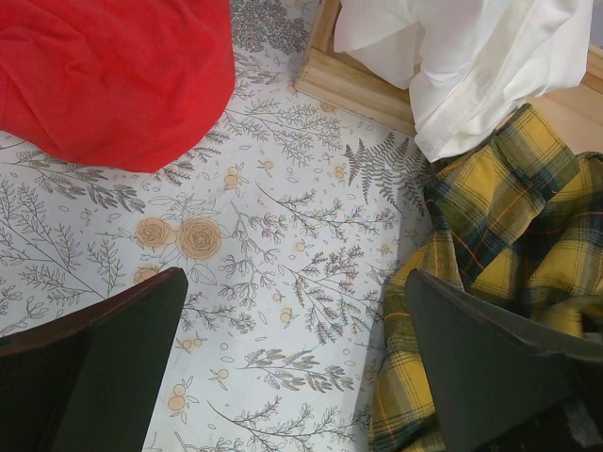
Relative to the camera, pixel (100,58) is deeper than pixel (519,346) by 24.0cm.
From the lens, pixel (373,262) is about 38.6cm away.
Judging by eye, pixel (295,243) is 36.4cm from the camera.
Depth-wise, of pixel (145,384) and pixel (514,77), the nearer is pixel (145,384).
Going straight from pixel (295,243) to pixel (145,384) covers 25.7cm.
Taking depth into account, pixel (373,262) and pixel (100,58) are 31.8cm apart.
In camera coordinates, pixel (538,65) has a depth of 34.6cm.
